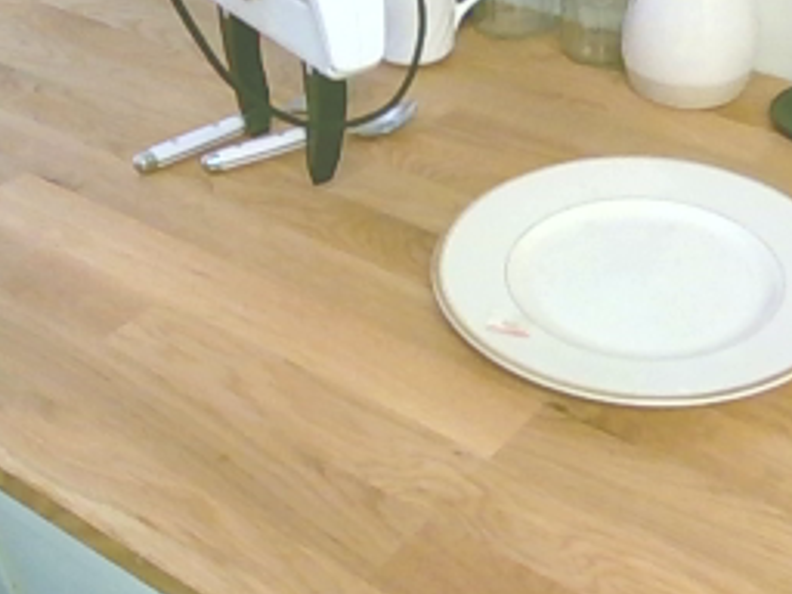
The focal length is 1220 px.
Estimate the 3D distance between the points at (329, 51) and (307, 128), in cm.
9.0
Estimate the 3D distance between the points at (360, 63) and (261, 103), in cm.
16.3
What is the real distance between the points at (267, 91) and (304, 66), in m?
0.107
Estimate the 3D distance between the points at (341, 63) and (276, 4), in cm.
6.8
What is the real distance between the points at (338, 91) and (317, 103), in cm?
1.6
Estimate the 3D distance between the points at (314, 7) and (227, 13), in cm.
15.1
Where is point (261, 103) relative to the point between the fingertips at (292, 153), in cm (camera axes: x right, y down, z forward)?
-2.4, -3.7, 1.2
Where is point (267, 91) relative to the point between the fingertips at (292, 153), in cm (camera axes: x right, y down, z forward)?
-1.9, -4.5, 1.1
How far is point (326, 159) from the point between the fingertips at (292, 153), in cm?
5.3
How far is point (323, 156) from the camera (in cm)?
79.9
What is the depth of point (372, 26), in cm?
71.4
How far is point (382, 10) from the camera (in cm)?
71.4
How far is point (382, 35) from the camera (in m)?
0.721
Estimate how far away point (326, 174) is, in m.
0.812
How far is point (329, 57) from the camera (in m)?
0.709
